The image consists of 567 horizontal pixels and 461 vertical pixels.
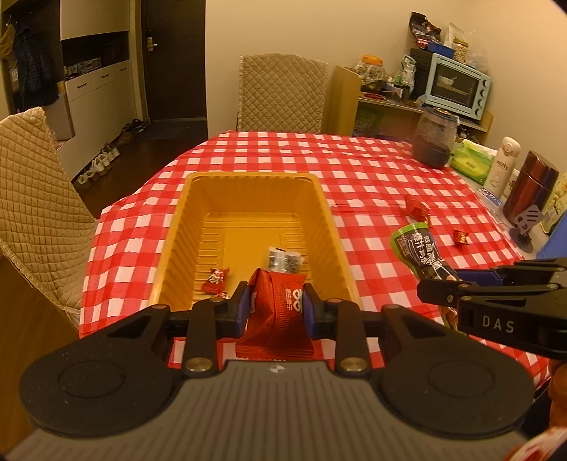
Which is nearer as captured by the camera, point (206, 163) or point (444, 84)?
point (206, 163)

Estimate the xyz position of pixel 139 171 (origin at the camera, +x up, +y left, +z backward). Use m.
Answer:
(0.442, 1.162, -2.001)

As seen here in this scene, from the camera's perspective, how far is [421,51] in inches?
40.96

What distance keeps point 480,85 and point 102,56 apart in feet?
10.622

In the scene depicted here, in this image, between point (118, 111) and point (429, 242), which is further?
point (118, 111)

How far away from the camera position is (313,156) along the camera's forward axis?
62.5cm

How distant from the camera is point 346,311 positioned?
0.094 meters

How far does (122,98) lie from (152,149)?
2.592ft

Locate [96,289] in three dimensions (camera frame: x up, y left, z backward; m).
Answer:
(-0.102, 0.280, -0.333)

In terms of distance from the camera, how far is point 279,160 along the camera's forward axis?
23.60 inches

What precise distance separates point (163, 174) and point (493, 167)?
33.58 inches

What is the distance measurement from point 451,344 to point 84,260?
1.004 m

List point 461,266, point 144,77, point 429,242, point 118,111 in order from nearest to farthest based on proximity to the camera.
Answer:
point 429,242 < point 461,266 < point 118,111 < point 144,77

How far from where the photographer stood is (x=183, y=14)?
2.134m

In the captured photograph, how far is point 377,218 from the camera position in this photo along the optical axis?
454mm

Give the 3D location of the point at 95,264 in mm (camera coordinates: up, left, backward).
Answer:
(-68, 302, -363)

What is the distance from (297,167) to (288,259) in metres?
0.295

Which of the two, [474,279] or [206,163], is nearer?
[474,279]

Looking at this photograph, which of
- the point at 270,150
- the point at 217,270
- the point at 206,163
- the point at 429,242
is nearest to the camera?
the point at 429,242

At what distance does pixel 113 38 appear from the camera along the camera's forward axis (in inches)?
73.67

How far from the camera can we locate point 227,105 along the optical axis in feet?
4.643

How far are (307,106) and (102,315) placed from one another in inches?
48.78

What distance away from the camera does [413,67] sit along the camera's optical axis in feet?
3.633
